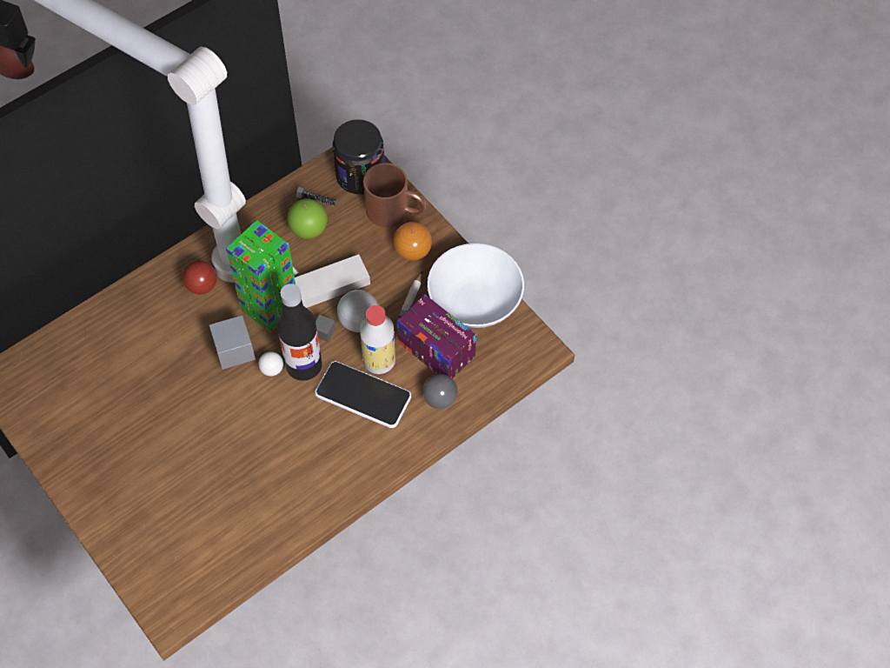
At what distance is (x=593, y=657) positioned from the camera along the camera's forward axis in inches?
109.75

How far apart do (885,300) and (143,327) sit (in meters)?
1.79

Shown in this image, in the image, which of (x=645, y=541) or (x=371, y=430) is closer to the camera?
(x=371, y=430)

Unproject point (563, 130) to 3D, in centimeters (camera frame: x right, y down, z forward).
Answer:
(29.9, -51.2, 344.1)

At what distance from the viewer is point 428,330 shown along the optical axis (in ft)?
7.18

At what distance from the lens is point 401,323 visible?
2195 millimetres

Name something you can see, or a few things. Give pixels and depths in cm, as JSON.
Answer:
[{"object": "jar", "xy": [356, 153], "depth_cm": 231.4}, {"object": "box", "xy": [261, 273], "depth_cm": 211.5}]

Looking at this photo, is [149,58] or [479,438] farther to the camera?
[479,438]

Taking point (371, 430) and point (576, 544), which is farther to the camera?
point (576, 544)

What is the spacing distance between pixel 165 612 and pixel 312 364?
1.468 ft

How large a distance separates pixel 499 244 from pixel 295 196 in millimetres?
964

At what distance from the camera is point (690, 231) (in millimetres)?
3294

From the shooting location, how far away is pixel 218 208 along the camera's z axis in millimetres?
2143

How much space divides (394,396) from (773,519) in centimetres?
111.5

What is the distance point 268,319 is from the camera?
223.2 cm

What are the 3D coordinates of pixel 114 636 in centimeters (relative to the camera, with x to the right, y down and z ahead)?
(-68.0, 62.1, 280.6)

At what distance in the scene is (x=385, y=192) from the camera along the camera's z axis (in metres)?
2.41

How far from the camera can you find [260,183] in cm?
286.9
